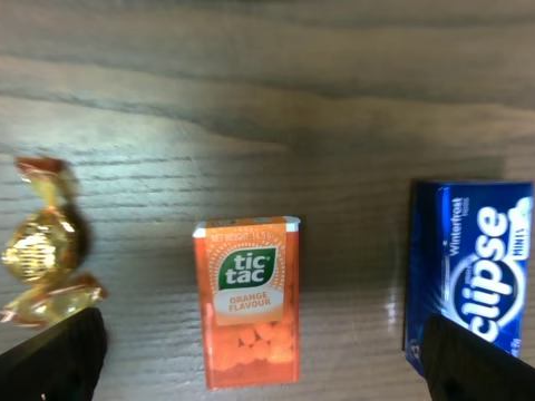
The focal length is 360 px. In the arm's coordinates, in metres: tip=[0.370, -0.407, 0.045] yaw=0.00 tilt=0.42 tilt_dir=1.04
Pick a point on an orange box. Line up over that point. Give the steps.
Orange box: pixel (249, 300)
Going straight down, the gripper lands at: (241, 291)
Offset right in the picture ≈ 0.003 m
Offset up in the picture ≈ -0.003 m
Picture right, in the arm's axes = (cos(yaw), sin(yaw)) = (cos(0.00), sin(0.00)) = (1.000, 0.000)
Picture up, in the arm's axes = (-sin(yaw), cos(yaw)) = (0.000, 1.000)
Move = offset right * picture right + offset up * picture up = 0.003 * (1.000, 0.000) + (-0.003) * (0.000, 1.000) = (0.003, -0.003) m
New position = tip + move = (0.370, -0.407) + (0.003, -0.003) = (0.373, -0.410) m
Length of the move = sqrt(0.003^2 + (-0.003)^2) = 0.004 m
Lined up to begin with (within 0.02 m)? 0.004 < 0.02, so yes
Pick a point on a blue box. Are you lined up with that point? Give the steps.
Blue box: pixel (475, 277)
Going straight down, the gripper lands at: (241, 291)
Offset right in the picture ≈ 0.083 m
Offset up in the picture ≈ 0.005 m
Picture right, in the arm's axes = (cos(yaw), sin(yaw)) = (cos(0.00), sin(0.00)) = (1.000, 0.000)
Picture up, in the arm's axes = (-sin(yaw), cos(yaw)) = (0.000, 1.000)
Move = offset right * picture right + offset up * picture up = 0.083 * (1.000, 0.000) + 0.005 * (0.000, 1.000) = (0.083, 0.005) m
New position = tip + move = (0.370, -0.407) + (0.083, 0.005) = (0.453, -0.402) m
Length of the move = sqrt(0.083^2 + 0.005^2) = 0.083 m
Lined up (within 0.02 m)? 0.083 >= 0.02, so no
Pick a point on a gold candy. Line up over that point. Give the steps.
Gold candy: pixel (47, 242)
Going straight down, the gripper lands at: (241, 291)
Offset right in the picture ≈ -0.067 m
Offset up in the picture ≈ 0.018 m
Picture right, in the arm's axes = (cos(yaw), sin(yaw)) = (cos(0.00), sin(0.00)) = (1.000, 0.000)
Picture up, in the arm's axes = (-sin(yaw), cos(yaw)) = (0.000, 1.000)
Move = offset right * picture right + offset up * picture up = -0.067 * (1.000, 0.000) + 0.018 * (0.000, 1.000) = (-0.067, 0.018) m
New position = tip + move = (0.370, -0.407) + (-0.067, 0.018) = (0.303, -0.389) m
Length of the move = sqrt((-0.067)^2 + 0.018^2) = 0.069 m
Lined up to begin with (within 0.02 m)? 0.069 >= 0.02, so no
